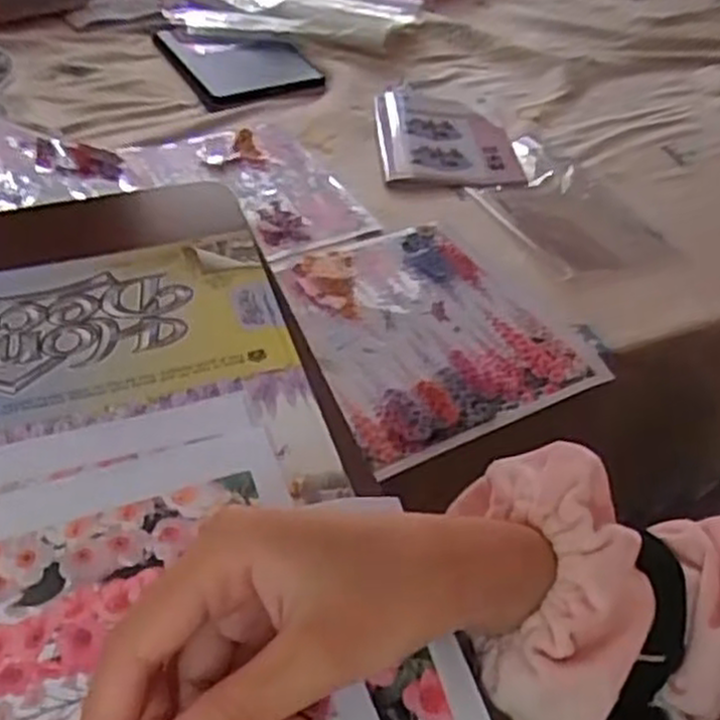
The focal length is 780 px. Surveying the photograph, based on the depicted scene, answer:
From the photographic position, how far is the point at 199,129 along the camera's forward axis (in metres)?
1.284

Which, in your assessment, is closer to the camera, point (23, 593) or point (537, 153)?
point (23, 593)

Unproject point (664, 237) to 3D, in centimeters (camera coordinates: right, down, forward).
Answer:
(42.9, -17.3, 108.4)

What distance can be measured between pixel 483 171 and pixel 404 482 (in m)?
0.646

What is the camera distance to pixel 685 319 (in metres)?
0.918

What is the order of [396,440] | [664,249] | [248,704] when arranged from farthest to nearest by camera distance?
[664,249] → [396,440] → [248,704]

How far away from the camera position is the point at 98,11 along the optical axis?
1.647 m

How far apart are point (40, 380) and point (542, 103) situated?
1.270m

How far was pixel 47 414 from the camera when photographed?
0.323 m

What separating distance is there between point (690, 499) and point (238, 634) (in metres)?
1.072

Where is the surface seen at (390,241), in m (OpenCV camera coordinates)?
(0.041, -0.158, 1.052)

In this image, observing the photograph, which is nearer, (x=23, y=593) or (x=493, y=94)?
(x=23, y=593)

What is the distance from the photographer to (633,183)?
3.930ft

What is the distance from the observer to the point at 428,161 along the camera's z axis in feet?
4.014

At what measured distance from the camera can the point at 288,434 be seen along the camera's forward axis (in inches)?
12.36

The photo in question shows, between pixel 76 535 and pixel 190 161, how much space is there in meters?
0.996

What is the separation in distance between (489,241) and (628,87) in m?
0.654

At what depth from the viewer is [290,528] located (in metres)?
0.209

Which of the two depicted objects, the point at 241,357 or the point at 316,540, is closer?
the point at 316,540

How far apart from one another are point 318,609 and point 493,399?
2.056 ft

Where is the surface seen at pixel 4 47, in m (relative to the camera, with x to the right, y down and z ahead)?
(-0.605, -0.532, 1.404)

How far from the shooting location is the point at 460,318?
0.921 metres

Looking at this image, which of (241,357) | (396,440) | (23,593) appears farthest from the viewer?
(396,440)
